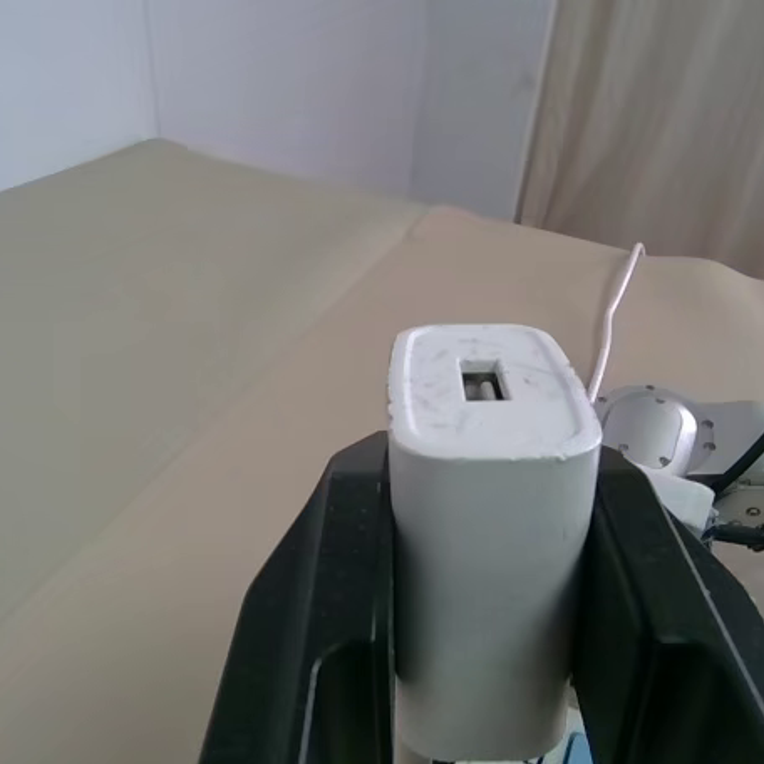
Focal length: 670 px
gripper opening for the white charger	0.02 m
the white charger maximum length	0.06 m
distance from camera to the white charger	0.07 m
